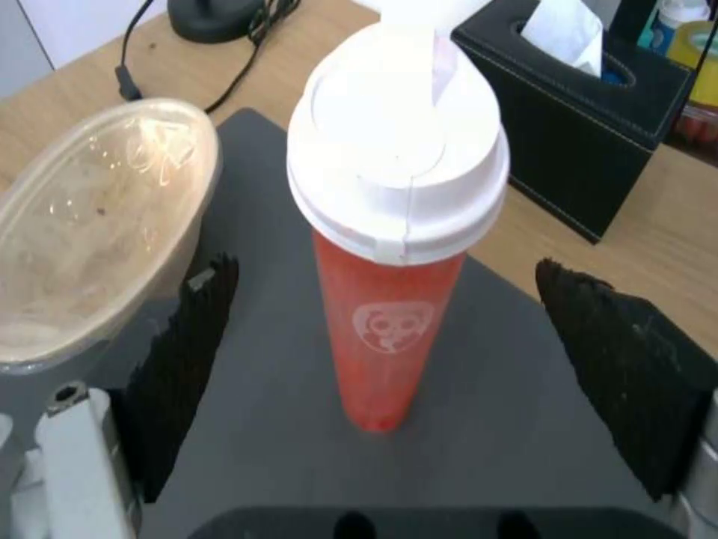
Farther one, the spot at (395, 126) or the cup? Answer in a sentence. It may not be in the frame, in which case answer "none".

The farther one is the cup.

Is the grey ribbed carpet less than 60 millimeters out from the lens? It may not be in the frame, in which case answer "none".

none

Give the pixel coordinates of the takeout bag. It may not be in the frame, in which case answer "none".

none

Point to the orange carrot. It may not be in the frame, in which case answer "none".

none

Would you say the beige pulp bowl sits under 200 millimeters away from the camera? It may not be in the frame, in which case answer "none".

nope

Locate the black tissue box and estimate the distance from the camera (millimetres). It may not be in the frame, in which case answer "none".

(591, 135), 321 millimeters

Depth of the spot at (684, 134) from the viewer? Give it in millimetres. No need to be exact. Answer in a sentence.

It's about 587 millimeters away.

